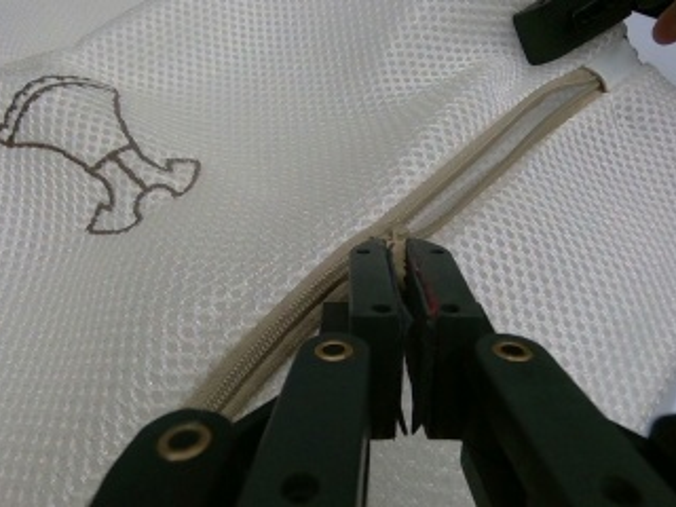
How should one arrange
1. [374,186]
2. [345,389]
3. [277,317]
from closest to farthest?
1. [345,389]
2. [277,317]
3. [374,186]

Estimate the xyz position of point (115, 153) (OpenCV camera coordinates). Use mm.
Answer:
(-96, -43, 200)

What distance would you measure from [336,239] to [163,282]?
0.196 ft

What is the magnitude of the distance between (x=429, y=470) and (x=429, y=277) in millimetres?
55

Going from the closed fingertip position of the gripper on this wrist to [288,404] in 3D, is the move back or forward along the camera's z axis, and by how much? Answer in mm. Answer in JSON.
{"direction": "back", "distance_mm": 51}

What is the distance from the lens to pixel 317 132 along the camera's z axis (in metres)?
0.21

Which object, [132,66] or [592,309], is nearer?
[592,309]

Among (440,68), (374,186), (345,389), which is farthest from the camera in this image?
(440,68)

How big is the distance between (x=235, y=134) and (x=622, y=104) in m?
0.17

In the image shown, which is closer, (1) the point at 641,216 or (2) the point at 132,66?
(1) the point at 641,216

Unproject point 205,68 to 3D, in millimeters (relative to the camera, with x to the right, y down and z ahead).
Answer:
(-66, -93, 231)

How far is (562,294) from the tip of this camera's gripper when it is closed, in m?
0.07

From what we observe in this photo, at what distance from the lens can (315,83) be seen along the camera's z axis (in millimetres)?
228

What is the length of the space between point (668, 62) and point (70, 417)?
38.5 cm

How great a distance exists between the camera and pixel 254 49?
0.23 meters

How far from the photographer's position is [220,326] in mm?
123

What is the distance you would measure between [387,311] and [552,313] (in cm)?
8.4

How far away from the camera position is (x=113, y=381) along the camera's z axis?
0.13 meters

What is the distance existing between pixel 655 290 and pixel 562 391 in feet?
0.42

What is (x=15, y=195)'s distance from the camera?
185 mm

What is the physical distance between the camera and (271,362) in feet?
0.36

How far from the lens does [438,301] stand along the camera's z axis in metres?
0.08

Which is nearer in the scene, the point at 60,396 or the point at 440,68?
the point at 60,396

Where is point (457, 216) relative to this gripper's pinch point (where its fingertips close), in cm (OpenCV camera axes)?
(2.7, -2.0, 4.0)

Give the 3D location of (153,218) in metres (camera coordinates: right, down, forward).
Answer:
(-0.074, -0.014, 0.185)

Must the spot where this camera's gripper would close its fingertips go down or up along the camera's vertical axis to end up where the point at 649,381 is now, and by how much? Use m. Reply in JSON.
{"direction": "down", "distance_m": 0.032}

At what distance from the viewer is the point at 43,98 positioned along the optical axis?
0.648 feet
